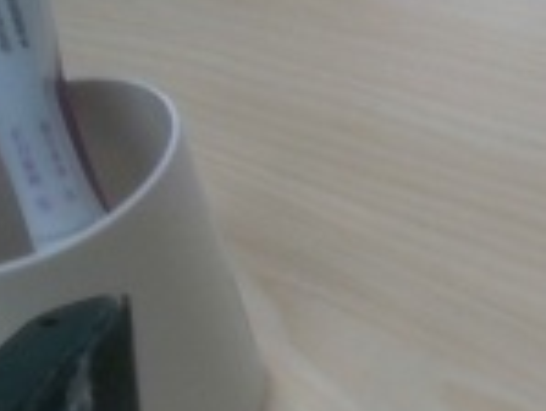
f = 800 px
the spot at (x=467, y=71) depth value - 0.37m
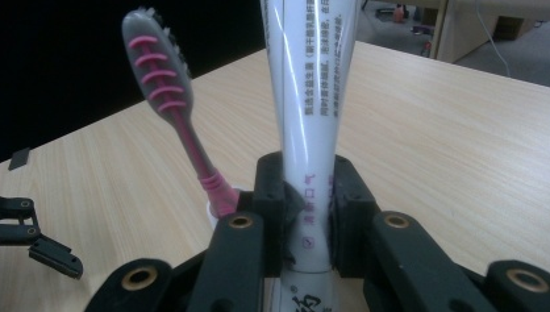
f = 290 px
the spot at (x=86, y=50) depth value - 0.44m
